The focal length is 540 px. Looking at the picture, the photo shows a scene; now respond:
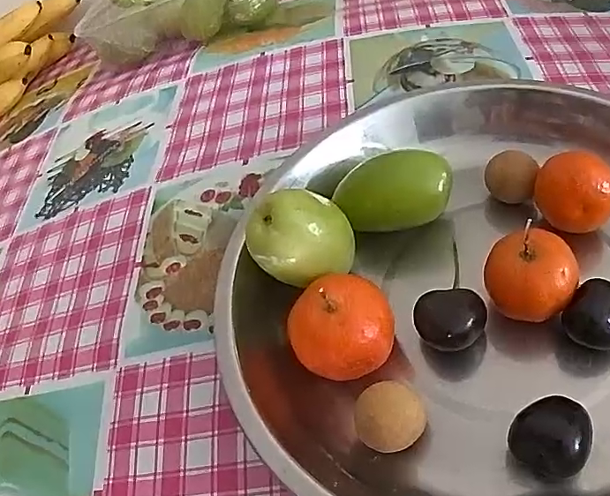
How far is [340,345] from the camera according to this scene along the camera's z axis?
0.188m

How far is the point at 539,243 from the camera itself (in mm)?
188

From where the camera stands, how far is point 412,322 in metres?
0.216

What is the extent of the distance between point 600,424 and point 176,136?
1.013ft

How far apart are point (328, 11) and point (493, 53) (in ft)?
0.520

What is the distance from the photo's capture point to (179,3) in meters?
0.418

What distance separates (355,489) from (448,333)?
0.065 meters

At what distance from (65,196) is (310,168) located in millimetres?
202

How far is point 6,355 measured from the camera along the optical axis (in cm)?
27.9

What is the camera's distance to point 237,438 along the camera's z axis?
0.205m

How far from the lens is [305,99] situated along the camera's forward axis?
346 mm

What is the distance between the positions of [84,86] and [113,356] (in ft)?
1.094

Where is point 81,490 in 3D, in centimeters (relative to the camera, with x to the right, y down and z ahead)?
(-10.5, 9.8, 21.0)

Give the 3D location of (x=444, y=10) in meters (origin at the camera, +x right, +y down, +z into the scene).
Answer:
(0.095, -0.189, 0.385)

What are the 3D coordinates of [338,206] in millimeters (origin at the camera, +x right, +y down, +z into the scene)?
(14, -19, 240)

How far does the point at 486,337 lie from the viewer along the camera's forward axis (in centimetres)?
20.3

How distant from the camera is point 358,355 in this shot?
0.188 metres

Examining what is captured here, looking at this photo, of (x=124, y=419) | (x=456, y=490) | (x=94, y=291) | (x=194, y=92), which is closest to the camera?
(x=456, y=490)

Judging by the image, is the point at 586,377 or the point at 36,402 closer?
the point at 586,377

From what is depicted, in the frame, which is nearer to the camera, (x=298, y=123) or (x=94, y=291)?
(x=94, y=291)

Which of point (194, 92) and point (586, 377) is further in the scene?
point (194, 92)

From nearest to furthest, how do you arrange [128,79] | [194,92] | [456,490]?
[456,490], [194,92], [128,79]

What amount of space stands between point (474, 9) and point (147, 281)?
11.99 inches
